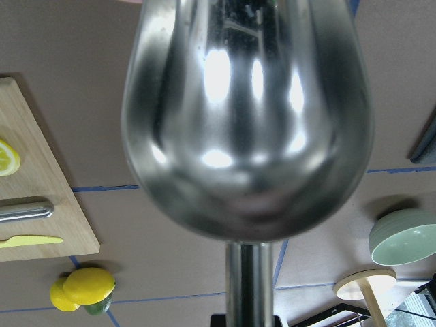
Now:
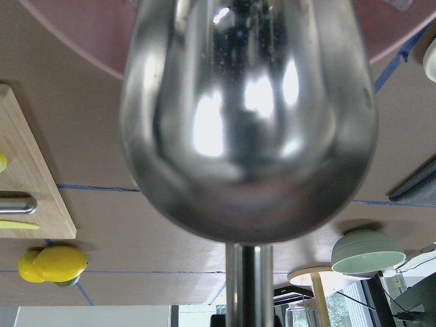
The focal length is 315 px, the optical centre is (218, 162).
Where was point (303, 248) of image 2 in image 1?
[338, 246]
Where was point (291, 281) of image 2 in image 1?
[338, 294]
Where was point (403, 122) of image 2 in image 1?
[392, 59]
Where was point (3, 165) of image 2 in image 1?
[16, 164]
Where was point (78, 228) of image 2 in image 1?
[101, 242]
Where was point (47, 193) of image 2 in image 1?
[62, 195]
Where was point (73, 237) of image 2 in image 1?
[97, 251]
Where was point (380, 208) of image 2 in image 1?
[406, 177]
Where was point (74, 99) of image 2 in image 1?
[69, 83]
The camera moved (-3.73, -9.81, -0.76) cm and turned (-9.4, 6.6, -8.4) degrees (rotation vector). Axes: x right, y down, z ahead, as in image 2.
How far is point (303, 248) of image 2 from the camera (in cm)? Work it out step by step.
In image 1: (338, 246)
Lens distortion: small
Corrected for the turn = (338, 246) rotated by (9.4, -6.6, 8.4) degrees = (286, 204)
Disparity in y = 204 - 248 = -44 px
Pixels from centre = 204 - 162 = 42 px
Depth = (focal length · move down - pixels from centre · move ahead) / disparity = (315 · (-9.81) - 42 · (-0.76)) / (-44) = (-3090.15 - (-31.92)) / (-44) = -3058.23 / (-44) = 69.5 cm
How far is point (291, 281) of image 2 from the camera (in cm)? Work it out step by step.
In image 1: (338, 294)
Lens distortion: small
Corrected for the turn = (338, 294) rotated by (9.4, -6.6, 8.4) degrees = (278, 246)
Disparity in y = 246 - 281 = -35 px
Pixels from centre = 246 - 162 = 84 px
Depth = (focal length · move down - pixels from centre · move ahead) / disparity = (315 · (-9.81) - 84 · (-0.76)) / (-35) = (-3090.15 - (-63.84)) / (-35) = -3026.31 / (-35) = 86.5 cm
